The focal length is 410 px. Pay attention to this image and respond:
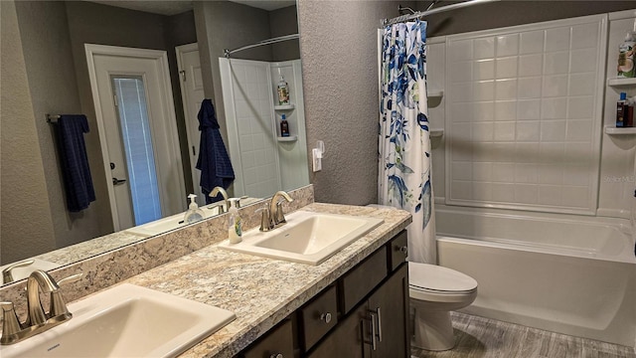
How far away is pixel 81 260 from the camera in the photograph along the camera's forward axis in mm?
1175

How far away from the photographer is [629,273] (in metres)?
2.13

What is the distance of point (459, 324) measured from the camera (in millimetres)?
2547

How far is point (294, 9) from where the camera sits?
205cm

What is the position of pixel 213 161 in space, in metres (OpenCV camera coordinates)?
(-0.42, -0.07, 1.66)

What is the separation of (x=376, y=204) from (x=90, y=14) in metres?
2.09

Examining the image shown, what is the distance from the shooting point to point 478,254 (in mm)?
2551

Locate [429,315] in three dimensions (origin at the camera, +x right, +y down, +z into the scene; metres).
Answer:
(0.63, 0.77, 2.31)

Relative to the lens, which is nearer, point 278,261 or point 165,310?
point 165,310

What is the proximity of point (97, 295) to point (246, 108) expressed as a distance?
99cm

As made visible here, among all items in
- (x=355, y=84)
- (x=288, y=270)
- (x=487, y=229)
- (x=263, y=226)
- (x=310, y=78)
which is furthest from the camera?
(x=487, y=229)

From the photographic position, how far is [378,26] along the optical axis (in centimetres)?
280

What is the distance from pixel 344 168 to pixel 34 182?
5.53 feet

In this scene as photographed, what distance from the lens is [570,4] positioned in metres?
2.90

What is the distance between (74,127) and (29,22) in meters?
0.28

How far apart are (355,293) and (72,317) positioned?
0.85 metres

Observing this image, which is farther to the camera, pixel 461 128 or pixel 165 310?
pixel 461 128

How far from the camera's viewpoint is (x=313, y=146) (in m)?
2.22

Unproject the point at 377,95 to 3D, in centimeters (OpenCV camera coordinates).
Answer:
(41, -57, 285)

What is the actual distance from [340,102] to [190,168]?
3.78ft

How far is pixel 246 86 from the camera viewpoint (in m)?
1.86

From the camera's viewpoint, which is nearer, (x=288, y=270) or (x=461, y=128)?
(x=288, y=270)

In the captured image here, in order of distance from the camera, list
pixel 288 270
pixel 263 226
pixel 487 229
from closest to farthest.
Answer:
pixel 288 270 < pixel 263 226 < pixel 487 229
